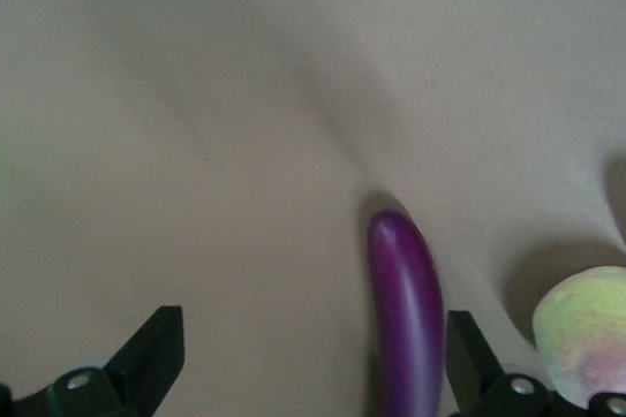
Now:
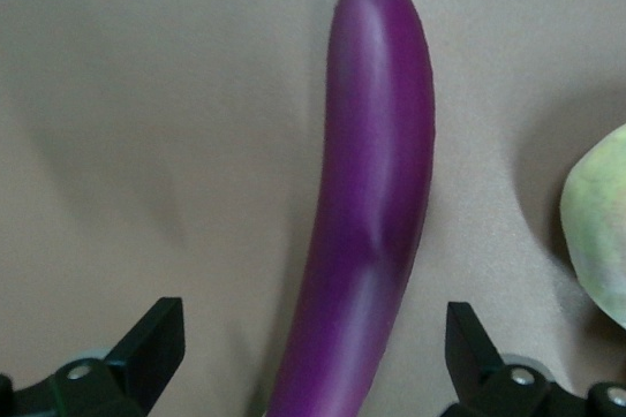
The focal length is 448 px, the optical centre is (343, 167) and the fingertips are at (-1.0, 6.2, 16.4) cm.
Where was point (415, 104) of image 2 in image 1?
[427, 294]
